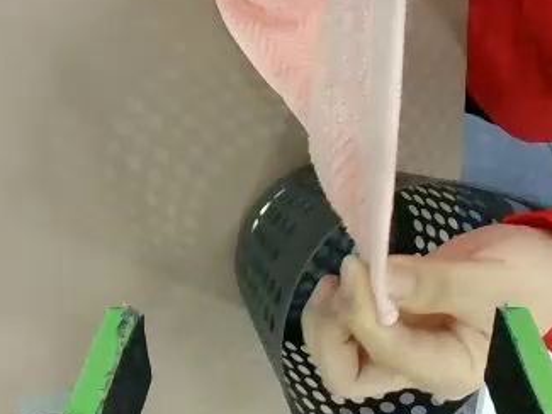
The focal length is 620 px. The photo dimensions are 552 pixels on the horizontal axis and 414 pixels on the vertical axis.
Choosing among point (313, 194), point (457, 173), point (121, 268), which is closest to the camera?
point (313, 194)

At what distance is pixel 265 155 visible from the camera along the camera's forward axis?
24.22 inches

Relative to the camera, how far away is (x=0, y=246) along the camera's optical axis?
0.549 m

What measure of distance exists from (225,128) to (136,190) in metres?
0.105

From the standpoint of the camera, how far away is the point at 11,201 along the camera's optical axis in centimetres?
54.0

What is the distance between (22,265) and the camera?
56.1cm

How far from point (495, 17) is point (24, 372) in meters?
0.630

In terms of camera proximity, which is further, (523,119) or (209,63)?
(523,119)

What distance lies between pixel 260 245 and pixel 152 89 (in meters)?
0.176

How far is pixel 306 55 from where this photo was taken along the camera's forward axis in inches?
21.80

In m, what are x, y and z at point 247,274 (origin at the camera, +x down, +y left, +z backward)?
(0.063, 0.027, -0.573)

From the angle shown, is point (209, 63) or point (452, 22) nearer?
point (209, 63)

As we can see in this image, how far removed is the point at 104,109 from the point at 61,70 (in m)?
0.054

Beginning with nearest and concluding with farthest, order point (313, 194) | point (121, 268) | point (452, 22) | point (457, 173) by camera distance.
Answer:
point (313, 194) → point (121, 268) → point (452, 22) → point (457, 173)

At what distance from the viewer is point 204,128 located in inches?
23.02

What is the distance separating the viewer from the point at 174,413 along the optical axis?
664 mm

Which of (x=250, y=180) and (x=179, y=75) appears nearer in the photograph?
(x=179, y=75)

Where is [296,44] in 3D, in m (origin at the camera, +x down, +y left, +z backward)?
(-0.149, -0.018, -0.552)

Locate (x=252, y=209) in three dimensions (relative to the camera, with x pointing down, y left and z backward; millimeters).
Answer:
(3, 24, -616)

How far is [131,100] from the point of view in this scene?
0.554m

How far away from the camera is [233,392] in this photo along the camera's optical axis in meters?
0.683

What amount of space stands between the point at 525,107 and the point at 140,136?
1.392 ft

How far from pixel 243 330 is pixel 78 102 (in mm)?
299
